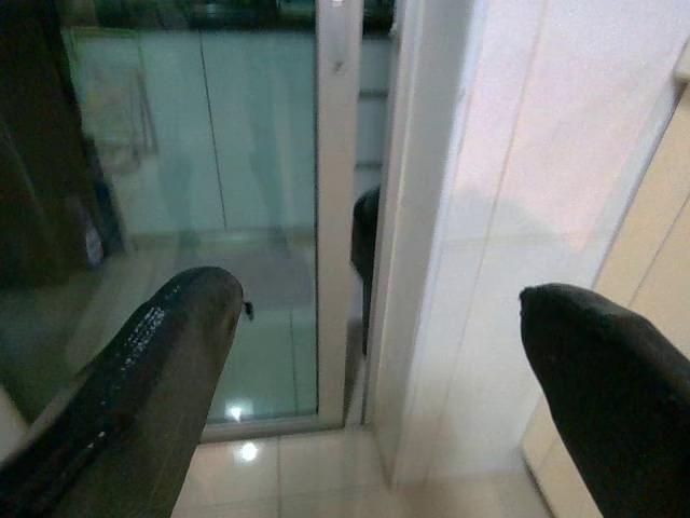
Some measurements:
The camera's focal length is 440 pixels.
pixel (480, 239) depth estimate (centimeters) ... 50.5
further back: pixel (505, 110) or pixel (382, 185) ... pixel (382, 185)
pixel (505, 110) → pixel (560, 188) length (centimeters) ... 11.2
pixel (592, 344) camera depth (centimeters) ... 7.4
